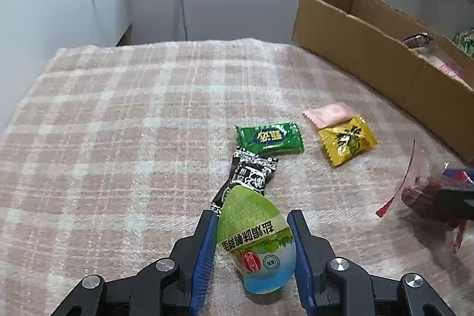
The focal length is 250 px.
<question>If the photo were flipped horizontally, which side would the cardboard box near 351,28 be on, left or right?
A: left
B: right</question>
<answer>A</answer>
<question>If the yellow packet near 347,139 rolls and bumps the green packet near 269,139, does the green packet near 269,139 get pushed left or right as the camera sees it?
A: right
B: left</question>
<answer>B</answer>
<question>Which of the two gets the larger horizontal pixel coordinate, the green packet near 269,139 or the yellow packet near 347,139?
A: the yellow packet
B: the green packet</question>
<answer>A</answer>
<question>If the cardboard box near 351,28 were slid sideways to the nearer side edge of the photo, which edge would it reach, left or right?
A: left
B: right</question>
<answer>B</answer>
